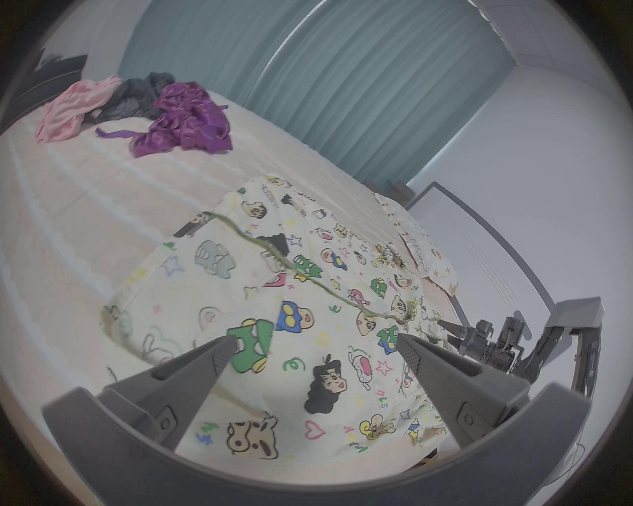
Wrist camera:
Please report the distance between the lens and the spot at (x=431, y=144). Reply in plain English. Its depth is about 126.4 cm.
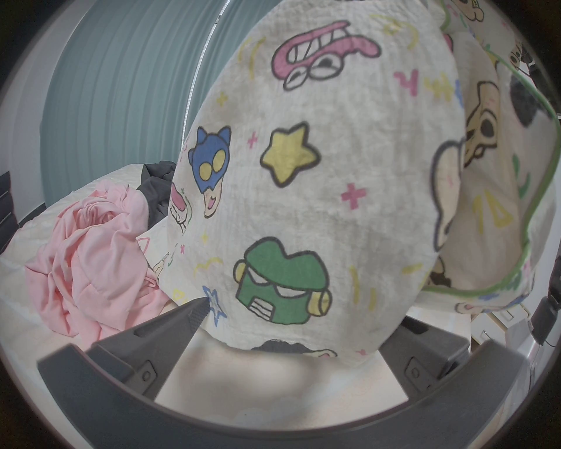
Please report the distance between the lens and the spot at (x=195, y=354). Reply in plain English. Its depth is about 8.9 cm.
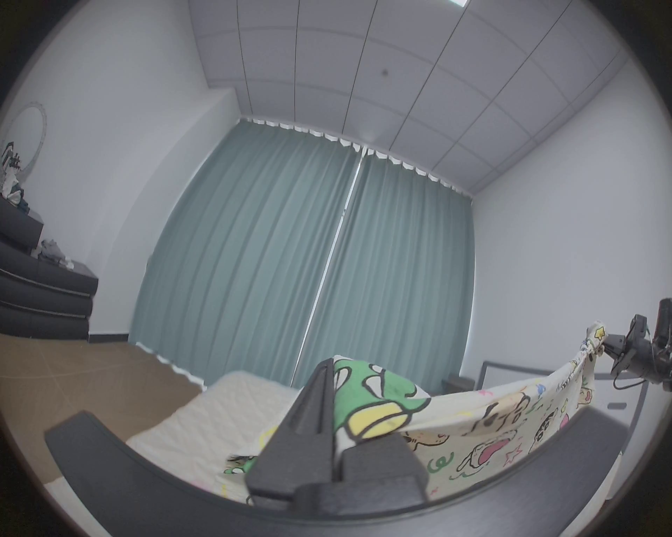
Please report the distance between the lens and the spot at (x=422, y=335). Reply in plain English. Its depth is about 151.4 cm.
